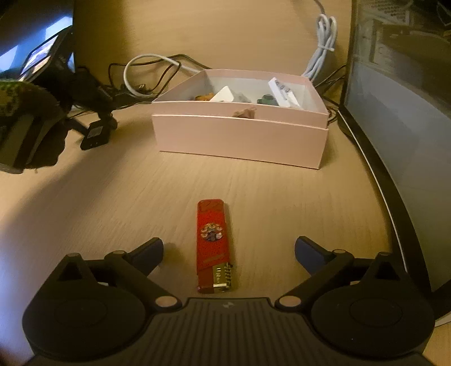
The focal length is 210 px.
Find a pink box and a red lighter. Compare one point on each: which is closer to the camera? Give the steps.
Pink box: pixel (292, 136), depth: about 20.7 cm
Red lighter: pixel (213, 257), depth: about 13.7 cm
Comparison: 13.7 < 20.7
Answer: red lighter
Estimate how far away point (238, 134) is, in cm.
22.0
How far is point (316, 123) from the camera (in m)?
0.193
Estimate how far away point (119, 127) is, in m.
0.321
